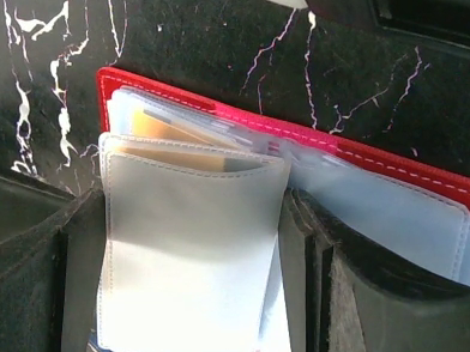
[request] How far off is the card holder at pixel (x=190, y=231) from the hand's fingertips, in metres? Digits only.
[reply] 0.013
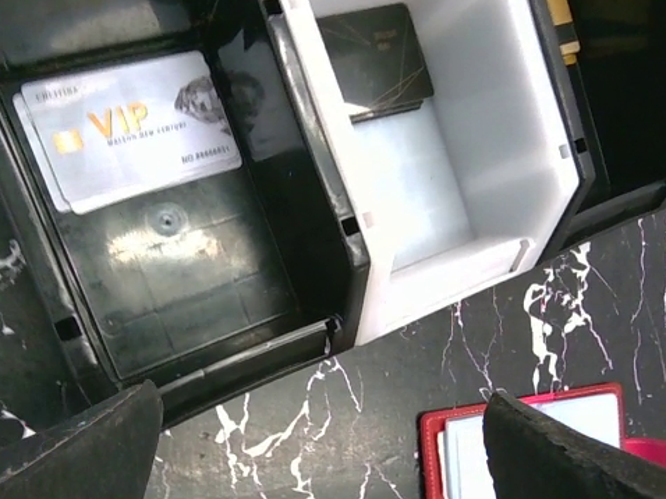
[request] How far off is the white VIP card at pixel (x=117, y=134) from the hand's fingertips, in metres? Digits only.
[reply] 0.181
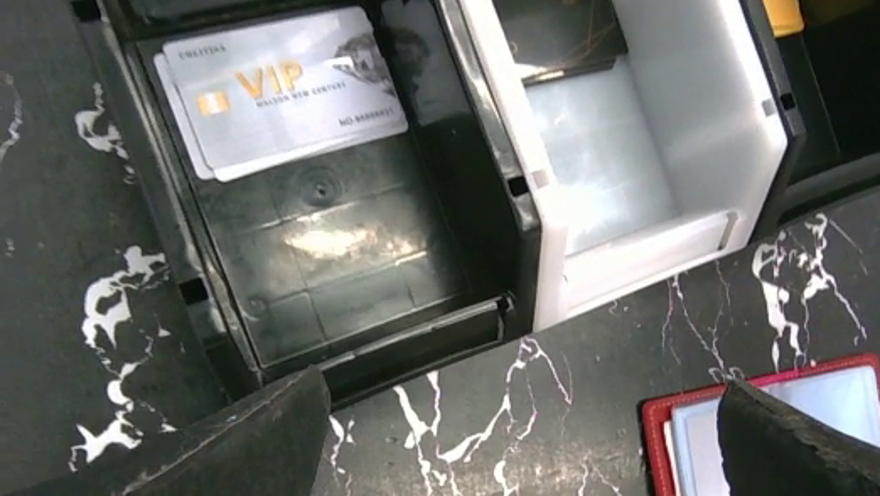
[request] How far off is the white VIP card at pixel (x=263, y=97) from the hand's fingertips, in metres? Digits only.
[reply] 0.200
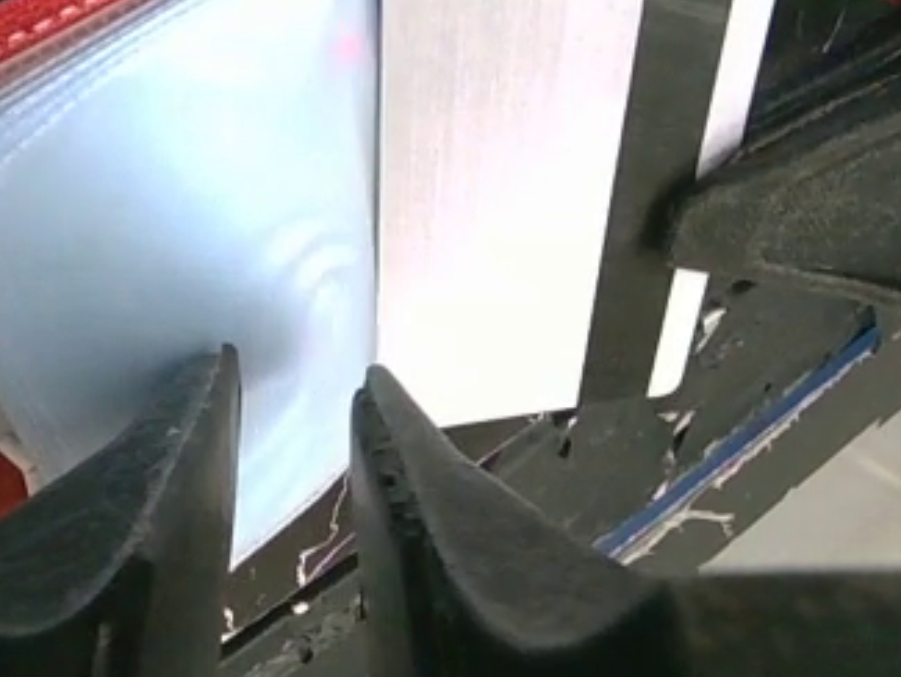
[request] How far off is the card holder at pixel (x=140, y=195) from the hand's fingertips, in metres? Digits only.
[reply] 0.038
